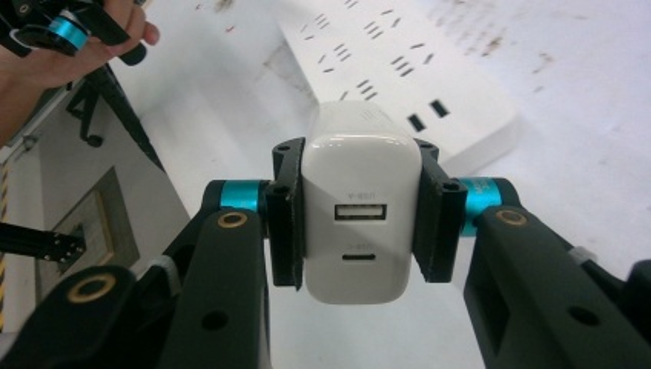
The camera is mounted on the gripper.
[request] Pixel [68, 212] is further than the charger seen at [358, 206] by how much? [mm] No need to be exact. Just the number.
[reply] 1589
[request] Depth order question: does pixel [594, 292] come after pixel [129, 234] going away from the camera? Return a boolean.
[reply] False
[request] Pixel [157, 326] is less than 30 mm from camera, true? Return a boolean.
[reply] False
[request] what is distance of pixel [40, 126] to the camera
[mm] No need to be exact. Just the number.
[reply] 2303
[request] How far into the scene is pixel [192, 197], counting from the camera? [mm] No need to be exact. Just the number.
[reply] 290
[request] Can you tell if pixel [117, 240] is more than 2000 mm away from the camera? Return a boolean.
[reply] False
